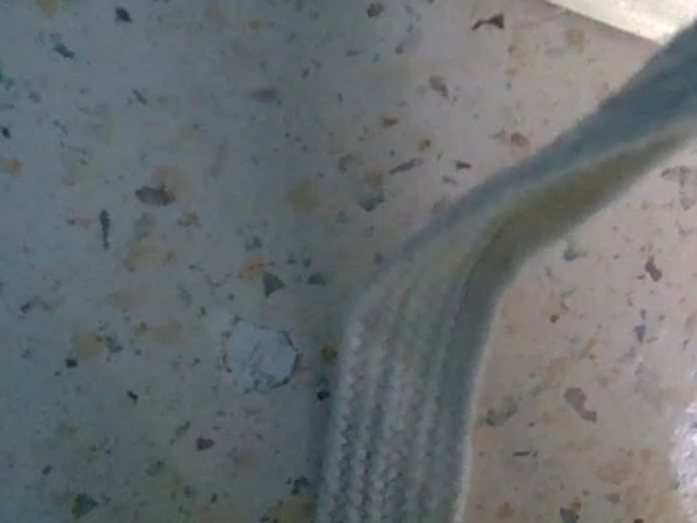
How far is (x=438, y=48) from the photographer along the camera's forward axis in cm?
8.5

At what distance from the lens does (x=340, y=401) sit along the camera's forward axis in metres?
0.088

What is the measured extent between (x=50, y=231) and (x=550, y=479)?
0.201 feet

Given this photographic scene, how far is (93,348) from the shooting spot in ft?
0.287

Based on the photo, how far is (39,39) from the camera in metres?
0.084

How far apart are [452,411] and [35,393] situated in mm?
45

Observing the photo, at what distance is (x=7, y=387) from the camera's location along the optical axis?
88mm

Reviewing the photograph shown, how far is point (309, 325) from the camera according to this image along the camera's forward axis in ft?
0.287

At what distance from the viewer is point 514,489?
90 millimetres

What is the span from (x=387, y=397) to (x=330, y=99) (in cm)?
3.3

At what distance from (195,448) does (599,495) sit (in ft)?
0.154

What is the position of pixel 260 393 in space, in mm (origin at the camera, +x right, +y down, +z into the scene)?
(-10, 15, 88)

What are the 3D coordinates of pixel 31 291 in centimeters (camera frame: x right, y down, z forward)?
(-3.3, 0.3, 8.7)

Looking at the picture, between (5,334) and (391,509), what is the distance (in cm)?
4.6

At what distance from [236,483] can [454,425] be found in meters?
0.025

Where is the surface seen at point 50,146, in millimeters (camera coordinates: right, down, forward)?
(-30, -12, 85)

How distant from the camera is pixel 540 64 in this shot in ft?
0.279

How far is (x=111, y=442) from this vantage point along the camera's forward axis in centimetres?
8.9
